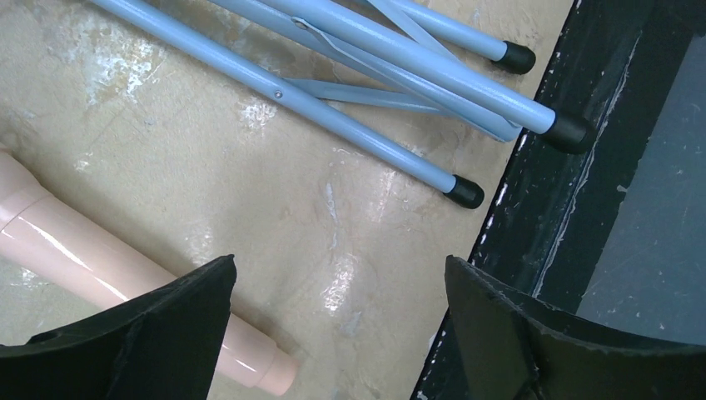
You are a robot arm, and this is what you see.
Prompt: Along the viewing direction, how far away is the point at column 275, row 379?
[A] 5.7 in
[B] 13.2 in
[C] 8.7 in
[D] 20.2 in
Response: [C] 8.7 in

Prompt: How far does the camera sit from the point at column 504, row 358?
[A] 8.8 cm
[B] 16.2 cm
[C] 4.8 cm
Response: [A] 8.8 cm

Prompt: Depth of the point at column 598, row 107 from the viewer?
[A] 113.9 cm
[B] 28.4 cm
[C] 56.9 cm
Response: [B] 28.4 cm

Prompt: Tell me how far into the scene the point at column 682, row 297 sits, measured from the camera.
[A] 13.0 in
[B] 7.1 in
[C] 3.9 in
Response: [A] 13.0 in

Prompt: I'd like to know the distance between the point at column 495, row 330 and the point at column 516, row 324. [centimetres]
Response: 1.3 cm

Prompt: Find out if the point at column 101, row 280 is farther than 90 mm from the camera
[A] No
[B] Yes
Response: [B] Yes

